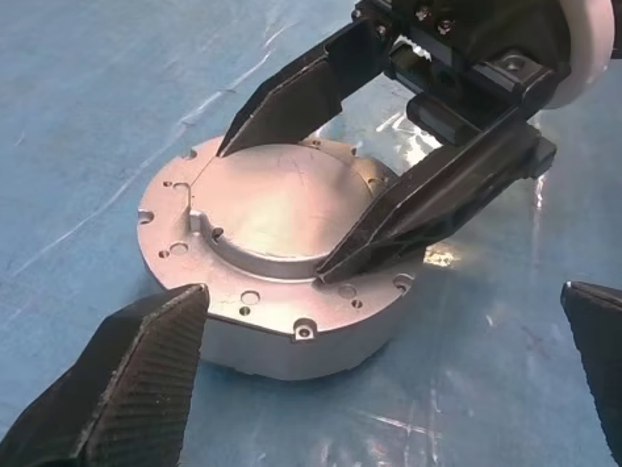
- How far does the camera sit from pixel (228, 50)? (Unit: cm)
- 31.4 cm.
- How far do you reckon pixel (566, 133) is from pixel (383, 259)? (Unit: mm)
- 186 mm.
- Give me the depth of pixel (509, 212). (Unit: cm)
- 23.0 cm.
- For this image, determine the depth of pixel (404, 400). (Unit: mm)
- 164 mm.
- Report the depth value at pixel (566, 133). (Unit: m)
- 0.279 m.
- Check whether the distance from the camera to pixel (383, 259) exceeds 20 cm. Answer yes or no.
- No.
